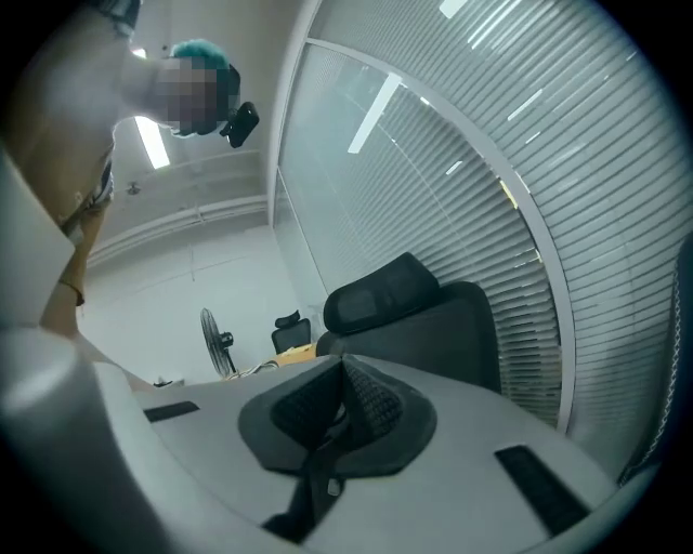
Say the depth of the spot at pixel 238,168.
Approximately 1.998 m
How far off is the spot at pixel 238,168 from the spot at pixel 251,305?
Approximately 2.097 m
Of the spot at pixel 375,129 and the spot at pixel 358,149, which sits deeper in the scene?
The spot at pixel 358,149
Which one is farther, camera-wise: the spot at pixel 261,337 or the spot at pixel 450,368?
The spot at pixel 261,337
which is deeper the spot at pixel 251,305 or the spot at pixel 493,276
The spot at pixel 251,305
In three-dimensional space, how far apart are the spot at pixel 375,129 and the spot at pixel 450,368?
Approximately 0.738 m
